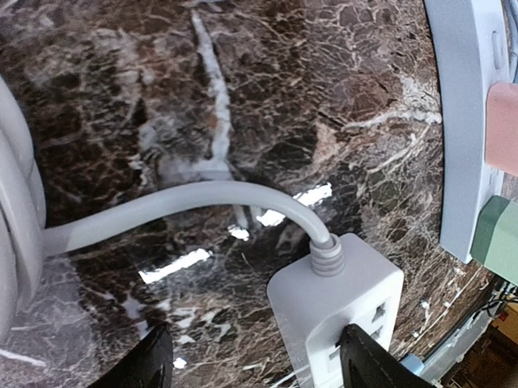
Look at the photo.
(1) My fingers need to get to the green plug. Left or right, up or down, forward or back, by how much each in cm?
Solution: right by 14, then up by 2, then forward by 4
